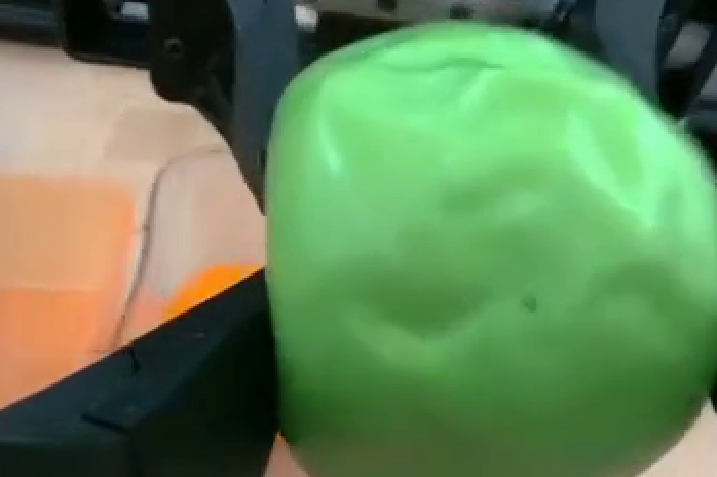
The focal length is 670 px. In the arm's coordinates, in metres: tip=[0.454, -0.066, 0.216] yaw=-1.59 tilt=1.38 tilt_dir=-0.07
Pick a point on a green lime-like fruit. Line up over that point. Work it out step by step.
Green lime-like fruit: at (500, 258)
Spot straight below the gripper: (488, 281)
Error right in the image ≈ -0.007 m
Error up in the image ≈ -0.023 m, after correcting for the viewing angle (in raw pixels, the point is above the landing spot)
Image right, in the arm's axes = (cos(yaw), sin(yaw)) = (cos(-1.59), sin(-1.59)) = (-0.019, -1.000)
Image up, in the arm's axes = (-sin(yaw), cos(yaw)) = (1.000, -0.019)
Move = error right · image right + error up · image up = -0.007 · (-0.019, -1.000) + (-0.023) · (1.000, -0.019) = (-0.023, 0.007) m
Target = tip + move = (0.454, -0.066) + (-0.023, 0.007) = (0.431, -0.059) m
Length of the move = √((-0.023)² + 0.007²) = 0.024 m
Lined up before moving (within 0.02 m)? 0.024 ≥ 0.02, so no
